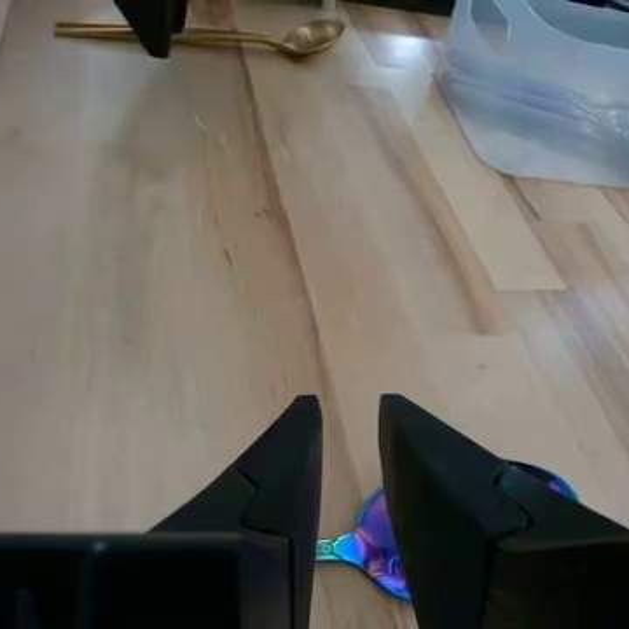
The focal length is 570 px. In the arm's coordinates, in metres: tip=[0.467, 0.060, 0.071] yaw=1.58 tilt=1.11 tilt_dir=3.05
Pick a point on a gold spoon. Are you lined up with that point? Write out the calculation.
Gold spoon: pixel (207, 35)
Spot straight below the gripper: (285, 559)
Gap right in the image ≈ -0.061 m
Gap up in the image ≈ 0.315 m
Image right, in the arm's axes = (cos(yaw), sin(yaw)) = (cos(1.58), sin(1.58)) = (-0.009, 1.000)
Image up, in the arm's axes = (-sin(yaw), cos(yaw)) = (-1.000, -0.009)
Move = gap right × image right + gap up × image up = -0.061 × (-0.009, 1.000) + 0.315 × (-1.000, -0.009) = (-0.314, -0.064) m
New position = tip + move = (0.467, 0.060) + (-0.314, -0.064) = (0.153, -0.004) m
Distance to move = √((-0.314)² + (-0.064)²) = 0.320 m
Lined up (within 0.02 m)? 0.320 ≥ 0.02, so no
